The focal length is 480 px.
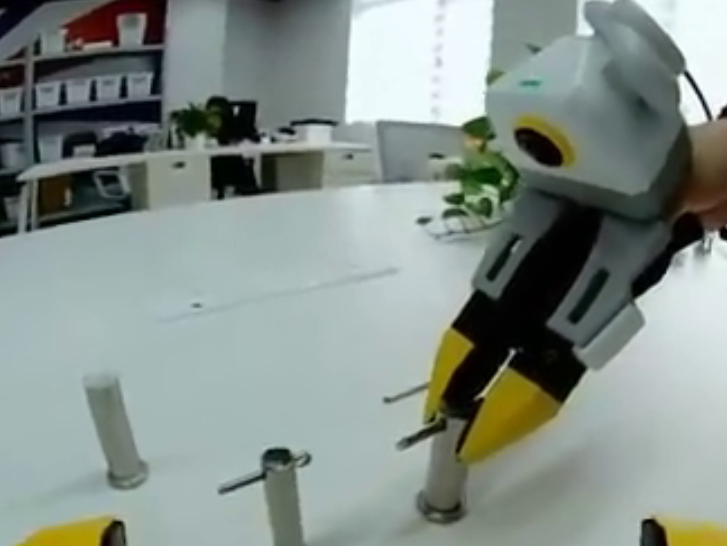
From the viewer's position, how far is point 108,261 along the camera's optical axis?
0.599 meters

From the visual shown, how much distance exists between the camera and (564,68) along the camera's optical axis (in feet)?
0.493

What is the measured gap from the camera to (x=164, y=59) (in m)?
4.562

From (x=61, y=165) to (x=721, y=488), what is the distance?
3602 mm

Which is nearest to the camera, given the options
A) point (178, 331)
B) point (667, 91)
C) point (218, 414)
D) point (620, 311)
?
point (667, 91)

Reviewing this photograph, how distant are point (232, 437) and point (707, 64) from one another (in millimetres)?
2631

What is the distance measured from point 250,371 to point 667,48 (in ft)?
1.070

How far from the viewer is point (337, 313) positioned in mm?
455

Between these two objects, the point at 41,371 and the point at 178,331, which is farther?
the point at 178,331

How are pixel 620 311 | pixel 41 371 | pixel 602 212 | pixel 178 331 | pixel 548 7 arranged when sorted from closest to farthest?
pixel 620 311 → pixel 602 212 → pixel 41 371 → pixel 178 331 → pixel 548 7

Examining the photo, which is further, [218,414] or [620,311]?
[218,414]

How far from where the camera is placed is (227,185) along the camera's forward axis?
388.3 centimetres

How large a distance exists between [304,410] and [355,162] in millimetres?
3254

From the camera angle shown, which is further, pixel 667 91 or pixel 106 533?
pixel 667 91

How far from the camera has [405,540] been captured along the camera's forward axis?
7.82 inches

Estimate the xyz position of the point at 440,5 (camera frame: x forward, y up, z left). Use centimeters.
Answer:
(328.3, 211.1, -59.0)

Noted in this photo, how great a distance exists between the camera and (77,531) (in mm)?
82

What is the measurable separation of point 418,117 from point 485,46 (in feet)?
2.855

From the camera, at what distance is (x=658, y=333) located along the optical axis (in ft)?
1.440

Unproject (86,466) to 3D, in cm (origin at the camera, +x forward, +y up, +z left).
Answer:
(22.7, -10.9, 16.4)

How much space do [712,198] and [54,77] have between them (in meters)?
5.469

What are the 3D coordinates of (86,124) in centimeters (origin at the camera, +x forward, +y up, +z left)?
(424.2, 162.5, 290.9)

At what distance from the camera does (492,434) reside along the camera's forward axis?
0.598 feet
